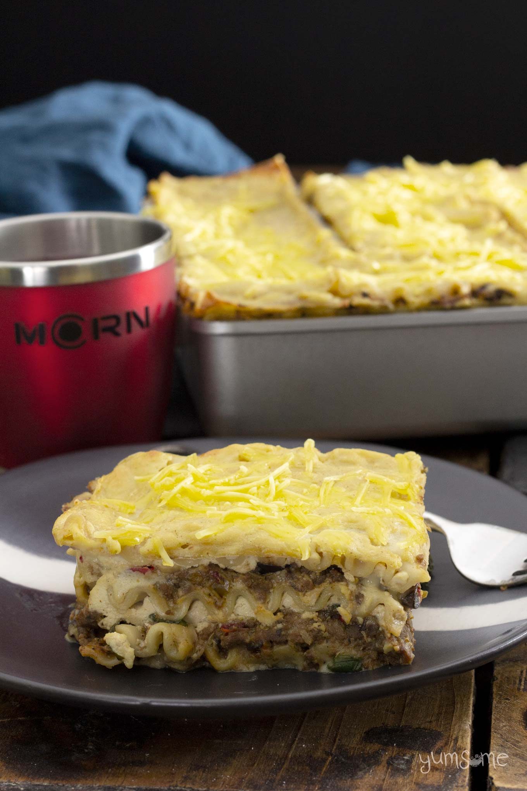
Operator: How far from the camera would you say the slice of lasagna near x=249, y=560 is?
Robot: approximately 0.43 meters
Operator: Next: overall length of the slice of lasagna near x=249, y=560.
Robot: approximately 0.11 meters
